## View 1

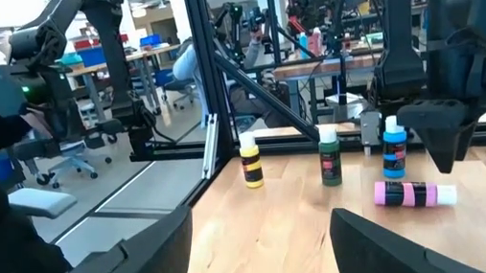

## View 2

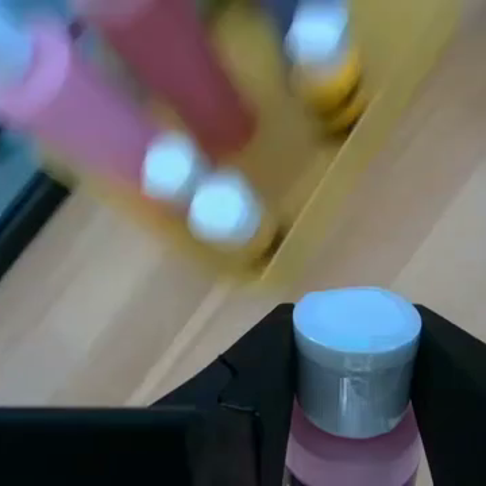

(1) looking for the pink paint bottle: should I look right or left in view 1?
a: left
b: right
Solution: b
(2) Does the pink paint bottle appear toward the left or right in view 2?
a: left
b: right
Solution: a
